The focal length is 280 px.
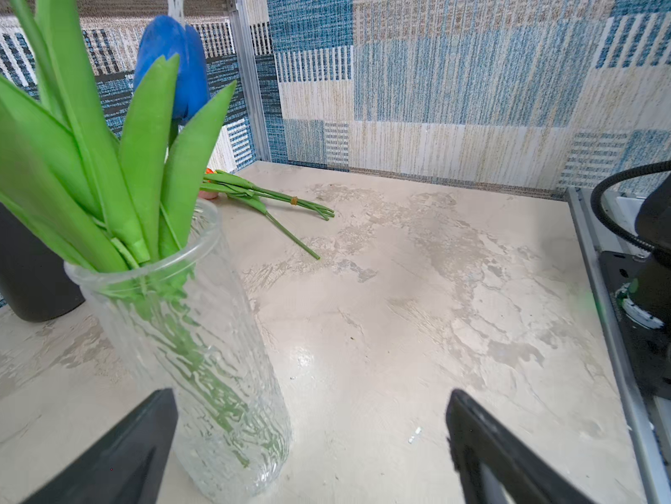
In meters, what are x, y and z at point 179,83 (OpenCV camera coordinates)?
(-0.066, -0.066, 0.111)

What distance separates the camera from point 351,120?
0.686 m

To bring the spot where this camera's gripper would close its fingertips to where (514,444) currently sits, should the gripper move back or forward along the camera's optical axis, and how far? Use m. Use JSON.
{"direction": "back", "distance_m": 0.018}

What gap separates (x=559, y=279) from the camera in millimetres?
384

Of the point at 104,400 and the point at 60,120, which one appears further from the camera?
the point at 104,400

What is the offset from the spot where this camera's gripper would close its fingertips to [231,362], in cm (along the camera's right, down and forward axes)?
(-4.6, 0.8, 5.4)

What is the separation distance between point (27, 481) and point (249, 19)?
83.8cm

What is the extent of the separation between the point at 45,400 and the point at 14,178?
0.327 meters

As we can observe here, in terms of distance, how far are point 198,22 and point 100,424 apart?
719mm

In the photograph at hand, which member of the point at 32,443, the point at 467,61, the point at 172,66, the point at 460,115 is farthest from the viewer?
the point at 460,115

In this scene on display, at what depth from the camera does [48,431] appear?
0.802ft

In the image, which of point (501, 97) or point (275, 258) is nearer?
point (275, 258)

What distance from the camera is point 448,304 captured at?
14.06 inches

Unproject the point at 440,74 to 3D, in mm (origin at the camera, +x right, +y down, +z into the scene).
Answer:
(199, -321, 559)

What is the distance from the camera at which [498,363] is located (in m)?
0.295

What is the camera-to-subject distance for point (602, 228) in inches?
18.23

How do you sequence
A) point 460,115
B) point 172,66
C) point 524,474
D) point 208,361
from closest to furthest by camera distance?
point 524,474 → point 172,66 → point 208,361 → point 460,115

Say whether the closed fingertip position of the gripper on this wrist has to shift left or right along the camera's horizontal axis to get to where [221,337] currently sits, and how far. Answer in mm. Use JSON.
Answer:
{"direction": "left", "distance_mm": 48}

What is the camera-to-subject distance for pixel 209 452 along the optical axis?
16.8 cm

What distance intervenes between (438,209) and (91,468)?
54.6cm

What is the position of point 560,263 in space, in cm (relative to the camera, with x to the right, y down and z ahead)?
(29.6, 1.3, 40.8)

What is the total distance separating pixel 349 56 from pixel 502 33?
0.919 ft

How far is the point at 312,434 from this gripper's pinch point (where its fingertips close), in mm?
180

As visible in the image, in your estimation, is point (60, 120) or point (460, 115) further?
point (460, 115)

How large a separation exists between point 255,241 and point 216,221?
35.8 cm

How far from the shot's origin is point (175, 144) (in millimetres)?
122

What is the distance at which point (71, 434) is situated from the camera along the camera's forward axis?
0.797 ft
